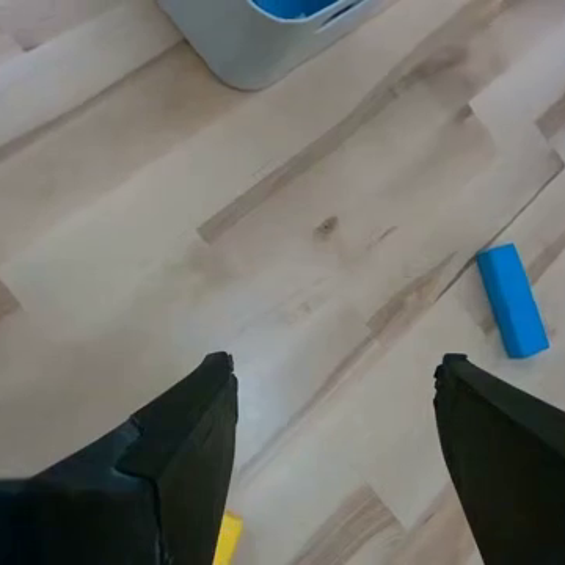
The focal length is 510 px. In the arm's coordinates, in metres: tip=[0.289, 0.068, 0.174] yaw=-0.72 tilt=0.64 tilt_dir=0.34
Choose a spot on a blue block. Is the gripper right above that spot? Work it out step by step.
Blue block: at (501, 269)
Where the gripper would land: (198, 385)
Error right in the image ≈ 0.196 m
Error up in the image ≈ 0.076 m
Image right, in the arm's axes = (cos(yaw), sin(yaw)) = (cos(-0.72), sin(-0.72)) = (0.752, -0.659)
Image up, in the arm's axes = (-sin(yaw), cos(yaw)) = (0.659, 0.752)
Move = error right × image right + error up × image up = 0.196 × (0.752, -0.659) + 0.076 × (0.659, 0.752) = (0.197, -0.072) m
Goal = tip + move = (0.289, 0.068) + (0.197, -0.072) = (0.486, -0.004) m
Distance to move = √(0.197² + (-0.072)²) = 0.210 m
Lined up (within 0.02 m)? 0.210 ≥ 0.02, so no
